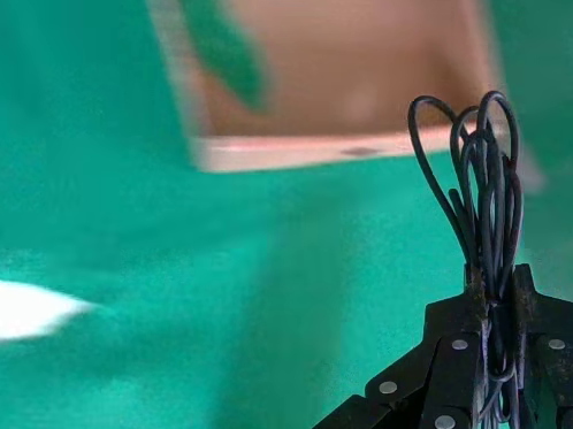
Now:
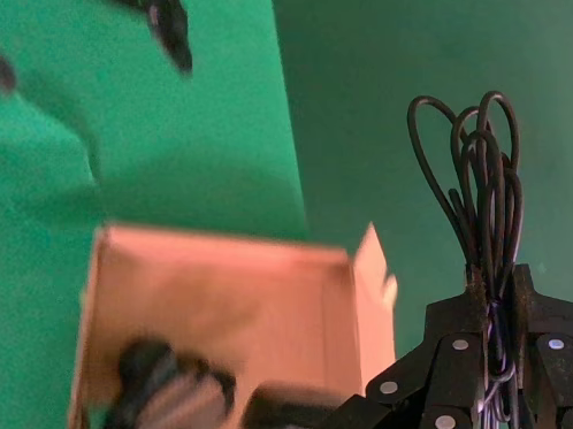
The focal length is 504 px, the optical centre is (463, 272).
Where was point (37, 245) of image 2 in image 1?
out of view
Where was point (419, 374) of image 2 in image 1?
on the gripper
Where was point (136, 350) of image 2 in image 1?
out of view
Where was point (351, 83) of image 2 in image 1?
out of view
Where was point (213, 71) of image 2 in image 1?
out of view
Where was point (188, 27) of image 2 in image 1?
out of view
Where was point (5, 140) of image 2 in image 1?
out of view
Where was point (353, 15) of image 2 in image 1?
out of view
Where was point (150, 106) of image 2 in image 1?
out of view
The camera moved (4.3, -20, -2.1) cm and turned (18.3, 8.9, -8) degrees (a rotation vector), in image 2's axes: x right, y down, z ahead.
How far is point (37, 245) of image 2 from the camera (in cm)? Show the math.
In image 1: out of view, so can't triangulate
Depth ≈ 32.7 cm
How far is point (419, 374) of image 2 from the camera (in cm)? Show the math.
In image 1: it moves with the camera, so can't triangulate
Depth ≈ 10.8 cm
